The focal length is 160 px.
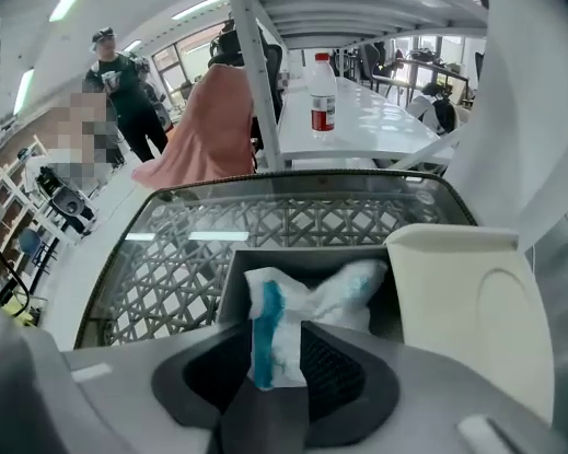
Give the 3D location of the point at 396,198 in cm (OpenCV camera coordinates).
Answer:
(20.9, -5.6, 27.4)

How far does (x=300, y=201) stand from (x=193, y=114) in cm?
62.5

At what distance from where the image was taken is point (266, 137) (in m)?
0.412

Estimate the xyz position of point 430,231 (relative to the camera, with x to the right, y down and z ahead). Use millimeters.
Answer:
(110, 1, 101)

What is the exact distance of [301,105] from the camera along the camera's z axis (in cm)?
80.8

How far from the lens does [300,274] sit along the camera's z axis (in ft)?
0.582

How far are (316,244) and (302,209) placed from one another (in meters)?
0.075

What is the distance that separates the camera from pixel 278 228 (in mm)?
273

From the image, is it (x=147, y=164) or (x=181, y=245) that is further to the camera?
(x=147, y=164)

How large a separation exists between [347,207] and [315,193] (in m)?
0.065

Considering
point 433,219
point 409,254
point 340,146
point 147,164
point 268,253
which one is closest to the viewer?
point 409,254

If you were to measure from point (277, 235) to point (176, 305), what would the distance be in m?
0.189

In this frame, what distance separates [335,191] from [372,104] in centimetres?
90.5

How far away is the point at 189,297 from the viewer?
0.685ft

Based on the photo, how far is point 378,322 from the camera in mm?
157

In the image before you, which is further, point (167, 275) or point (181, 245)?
point (181, 245)

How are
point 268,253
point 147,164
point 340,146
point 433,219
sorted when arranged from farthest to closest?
1. point 147,164
2. point 340,146
3. point 433,219
4. point 268,253

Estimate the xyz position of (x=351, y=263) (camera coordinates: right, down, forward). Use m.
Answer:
(0.068, 0.035, 0.155)

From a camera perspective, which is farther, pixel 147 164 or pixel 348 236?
pixel 147 164

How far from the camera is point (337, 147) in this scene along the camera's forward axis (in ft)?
1.588

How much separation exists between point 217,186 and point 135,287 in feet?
0.868

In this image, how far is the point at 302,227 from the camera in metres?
0.268

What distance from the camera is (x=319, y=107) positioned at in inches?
16.77
